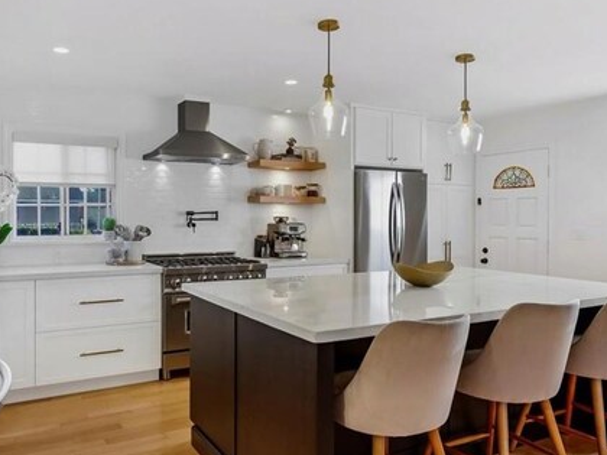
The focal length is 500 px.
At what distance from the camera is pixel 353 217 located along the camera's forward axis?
4.89 m

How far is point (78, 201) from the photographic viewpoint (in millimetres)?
4292

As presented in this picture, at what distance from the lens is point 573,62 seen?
12.2 feet

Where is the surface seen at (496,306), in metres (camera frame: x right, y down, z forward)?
(0.82, 0.34, 2.24)

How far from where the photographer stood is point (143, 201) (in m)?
4.47

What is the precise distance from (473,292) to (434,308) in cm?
57

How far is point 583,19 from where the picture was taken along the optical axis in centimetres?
291

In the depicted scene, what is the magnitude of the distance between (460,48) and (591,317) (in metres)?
1.81

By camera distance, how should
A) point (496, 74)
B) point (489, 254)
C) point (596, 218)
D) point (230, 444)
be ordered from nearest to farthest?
1. point (230, 444)
2. point (496, 74)
3. point (596, 218)
4. point (489, 254)

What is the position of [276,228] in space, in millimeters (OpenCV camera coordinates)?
(-279, 13, 4990)

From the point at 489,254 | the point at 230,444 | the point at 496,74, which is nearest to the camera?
the point at 230,444

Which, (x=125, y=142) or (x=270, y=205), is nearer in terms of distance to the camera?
(x=125, y=142)

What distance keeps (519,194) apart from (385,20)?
336 centimetres

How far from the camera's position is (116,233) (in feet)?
13.8

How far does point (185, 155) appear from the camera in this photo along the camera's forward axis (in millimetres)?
4201

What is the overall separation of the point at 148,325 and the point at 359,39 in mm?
2623

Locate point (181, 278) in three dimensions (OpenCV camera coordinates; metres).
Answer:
(-1.01, 0.41, 4.01)

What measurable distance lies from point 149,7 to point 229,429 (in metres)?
2.19

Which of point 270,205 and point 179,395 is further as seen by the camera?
point 270,205

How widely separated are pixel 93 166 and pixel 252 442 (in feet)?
9.95

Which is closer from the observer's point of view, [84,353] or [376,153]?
[84,353]

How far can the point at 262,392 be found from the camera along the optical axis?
85.0 inches

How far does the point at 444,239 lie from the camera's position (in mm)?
5819
